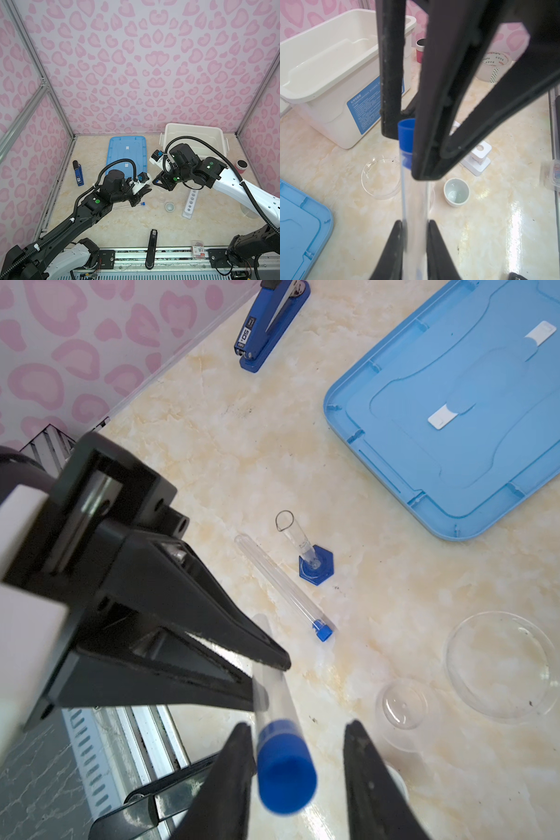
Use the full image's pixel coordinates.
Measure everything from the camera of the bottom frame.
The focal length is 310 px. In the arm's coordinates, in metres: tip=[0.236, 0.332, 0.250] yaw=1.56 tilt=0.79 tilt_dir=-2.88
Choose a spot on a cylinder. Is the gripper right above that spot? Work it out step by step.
Cylinder: pixel (310, 557)
Going straight down, the gripper lands at: (291, 740)
Offset right in the picture ≈ -0.040 m (as if seen from straight overhead; perspective puts the point's pixel right of the landing spot)
Offset up in the picture ≈ 0.124 m
Picture right, in the arm's axes = (cos(yaw), sin(yaw)) = (cos(1.56), sin(1.56)) = (0.011, 1.000)
Picture up, in the arm's axes = (-sin(yaw), cos(yaw)) = (-1.000, 0.011)
Move = offset right · picture right + offset up · picture up = -0.040 · (0.011, 1.000) + 0.124 · (-1.000, 0.011) = (-0.124, -0.039) m
Goal = tip + move = (0.236, 0.332) + (-0.124, -0.039) = (0.112, 0.293) m
Distance to move = √((-0.124)² + (-0.039)²) = 0.130 m
Lined up (within 0.02 m)? 0.130 ≥ 0.02, so no
